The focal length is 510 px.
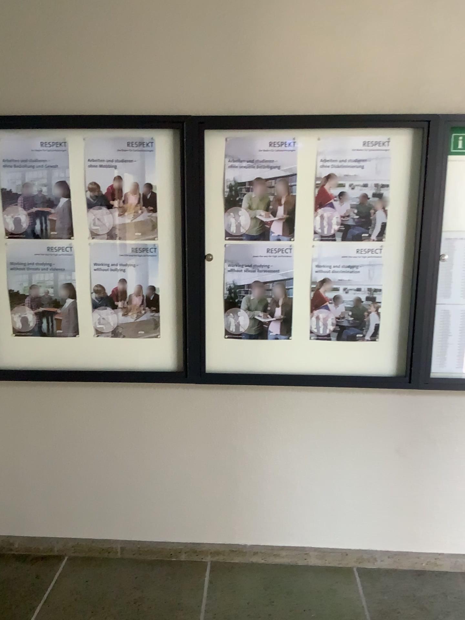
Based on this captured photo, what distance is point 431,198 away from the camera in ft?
6.71

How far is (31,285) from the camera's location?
2.27 meters

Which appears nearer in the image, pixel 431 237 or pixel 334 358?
pixel 431 237

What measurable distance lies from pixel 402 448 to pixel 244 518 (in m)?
0.80

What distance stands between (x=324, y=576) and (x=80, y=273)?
1.73m

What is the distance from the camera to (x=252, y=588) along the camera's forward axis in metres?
2.24

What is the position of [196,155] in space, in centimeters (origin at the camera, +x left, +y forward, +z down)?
(14, 211, -61)

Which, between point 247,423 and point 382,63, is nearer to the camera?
point 382,63

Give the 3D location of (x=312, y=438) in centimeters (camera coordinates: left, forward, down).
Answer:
(-37, 234, 61)

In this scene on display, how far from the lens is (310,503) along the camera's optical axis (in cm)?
239

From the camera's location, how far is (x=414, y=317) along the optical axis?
7.08 ft

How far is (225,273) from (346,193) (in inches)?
23.9

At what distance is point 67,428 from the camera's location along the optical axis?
2385 millimetres

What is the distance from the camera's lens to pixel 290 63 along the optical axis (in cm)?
205

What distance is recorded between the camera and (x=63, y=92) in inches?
83.2

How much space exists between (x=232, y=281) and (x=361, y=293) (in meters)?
0.55

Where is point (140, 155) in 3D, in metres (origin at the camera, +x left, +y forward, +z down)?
(0.38, 2.15, -0.62)

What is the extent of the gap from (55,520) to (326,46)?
2.43 metres

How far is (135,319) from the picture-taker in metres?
2.27

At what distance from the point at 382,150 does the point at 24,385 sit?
1873mm
